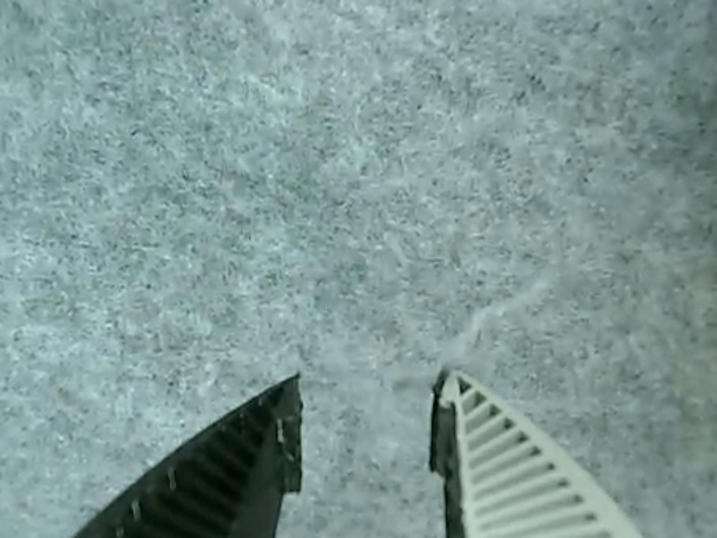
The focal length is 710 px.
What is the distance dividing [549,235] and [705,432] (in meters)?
0.057

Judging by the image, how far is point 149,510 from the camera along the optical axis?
0.090m

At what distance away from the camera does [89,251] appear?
159 mm

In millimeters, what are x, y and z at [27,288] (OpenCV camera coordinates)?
(-74, 4, 159)

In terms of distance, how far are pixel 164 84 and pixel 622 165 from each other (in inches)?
4.03

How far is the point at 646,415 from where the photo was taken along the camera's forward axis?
0.531 ft

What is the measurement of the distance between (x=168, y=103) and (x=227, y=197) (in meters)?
0.024

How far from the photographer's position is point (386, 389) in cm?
16.0

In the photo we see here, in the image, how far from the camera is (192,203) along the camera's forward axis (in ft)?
0.522

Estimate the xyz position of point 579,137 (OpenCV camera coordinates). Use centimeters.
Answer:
(4.8, -2.9, 16.0)

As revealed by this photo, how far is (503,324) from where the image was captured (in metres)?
0.161

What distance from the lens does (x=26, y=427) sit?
15.9cm

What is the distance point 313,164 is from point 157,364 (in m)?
0.057

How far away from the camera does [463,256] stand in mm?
160

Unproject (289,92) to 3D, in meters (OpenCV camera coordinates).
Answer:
(-0.015, -0.039, 0.159)

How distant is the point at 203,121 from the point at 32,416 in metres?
0.077

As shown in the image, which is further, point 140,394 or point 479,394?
point 140,394

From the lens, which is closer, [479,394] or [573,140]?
[479,394]

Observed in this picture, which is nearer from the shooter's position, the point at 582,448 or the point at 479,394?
the point at 479,394

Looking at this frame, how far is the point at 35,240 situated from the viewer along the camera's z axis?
0.520 feet

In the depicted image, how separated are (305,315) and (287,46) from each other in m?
0.059
